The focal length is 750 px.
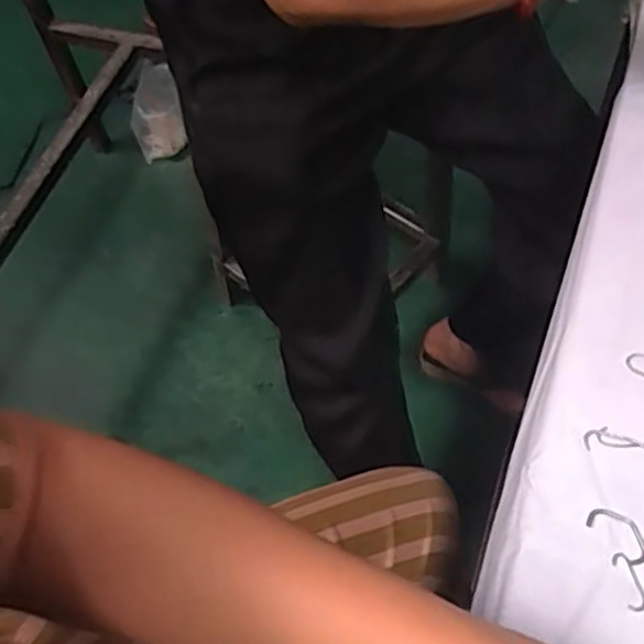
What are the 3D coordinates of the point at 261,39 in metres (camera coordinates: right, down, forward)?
(-0.055, -0.257, 0.671)

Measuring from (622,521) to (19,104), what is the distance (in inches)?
67.71

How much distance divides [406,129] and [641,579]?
1.584 feet

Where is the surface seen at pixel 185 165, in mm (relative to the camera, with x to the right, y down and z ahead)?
(-288, -331, 1572)

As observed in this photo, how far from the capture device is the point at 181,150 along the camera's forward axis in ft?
5.252

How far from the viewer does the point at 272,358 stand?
4.368 ft

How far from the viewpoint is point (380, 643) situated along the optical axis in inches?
11.28

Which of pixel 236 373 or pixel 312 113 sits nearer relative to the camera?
pixel 312 113

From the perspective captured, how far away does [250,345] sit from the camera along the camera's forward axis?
1.339 m

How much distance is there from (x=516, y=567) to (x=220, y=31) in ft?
1.701

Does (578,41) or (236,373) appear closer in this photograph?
(578,41)

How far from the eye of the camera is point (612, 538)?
0.402m

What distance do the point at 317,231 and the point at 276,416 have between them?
608 mm

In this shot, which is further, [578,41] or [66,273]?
[66,273]

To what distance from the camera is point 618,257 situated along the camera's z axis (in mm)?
488

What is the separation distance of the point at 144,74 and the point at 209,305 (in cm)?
46.3

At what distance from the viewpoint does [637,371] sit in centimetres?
44.9

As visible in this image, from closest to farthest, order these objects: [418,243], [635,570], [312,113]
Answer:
[635,570]
[312,113]
[418,243]

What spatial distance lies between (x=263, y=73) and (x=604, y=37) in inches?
14.13

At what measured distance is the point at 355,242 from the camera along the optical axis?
789 mm

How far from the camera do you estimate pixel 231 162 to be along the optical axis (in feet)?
2.382

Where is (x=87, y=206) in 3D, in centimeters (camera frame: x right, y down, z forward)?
(-48.8, -24.1, 155.5)

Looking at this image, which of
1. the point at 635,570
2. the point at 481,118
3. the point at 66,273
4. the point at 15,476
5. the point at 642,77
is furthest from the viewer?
the point at 66,273
